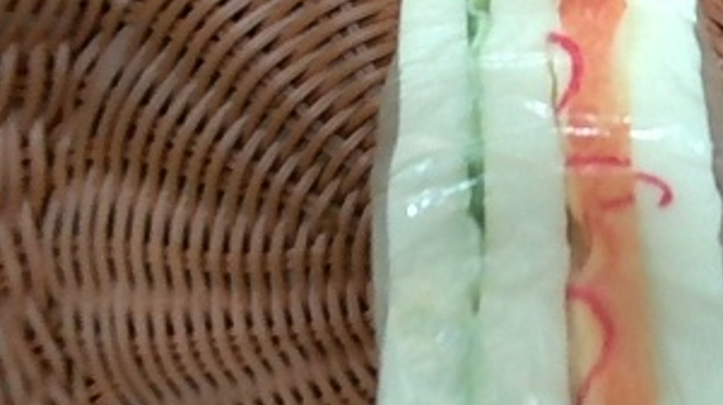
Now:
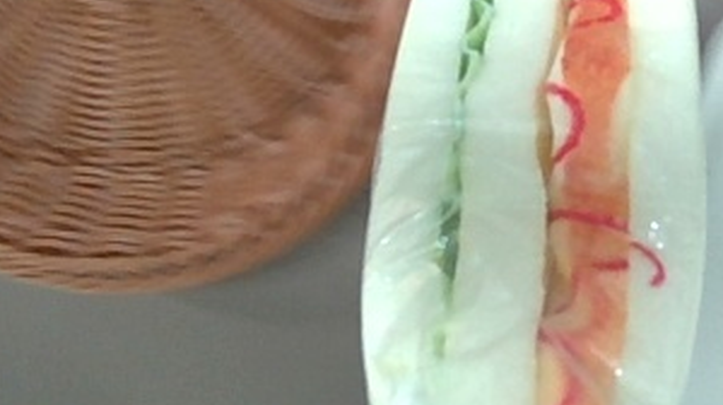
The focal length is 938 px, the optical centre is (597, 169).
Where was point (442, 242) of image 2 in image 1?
moved
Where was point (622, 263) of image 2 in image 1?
moved
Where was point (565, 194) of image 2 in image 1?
moved
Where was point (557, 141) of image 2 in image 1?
moved
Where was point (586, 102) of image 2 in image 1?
moved
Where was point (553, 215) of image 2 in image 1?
moved
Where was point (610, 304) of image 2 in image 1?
moved
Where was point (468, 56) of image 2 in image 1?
moved
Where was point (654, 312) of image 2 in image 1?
moved
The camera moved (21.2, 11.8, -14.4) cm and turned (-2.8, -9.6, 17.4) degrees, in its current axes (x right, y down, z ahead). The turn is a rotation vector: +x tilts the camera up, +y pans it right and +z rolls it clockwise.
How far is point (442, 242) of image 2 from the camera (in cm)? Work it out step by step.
In image 1: it moved, so can't triangulate
Depth ≈ 13.4 cm
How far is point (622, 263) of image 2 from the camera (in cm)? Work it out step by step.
In image 1: it moved, so can't triangulate
Depth ≈ 13.3 cm
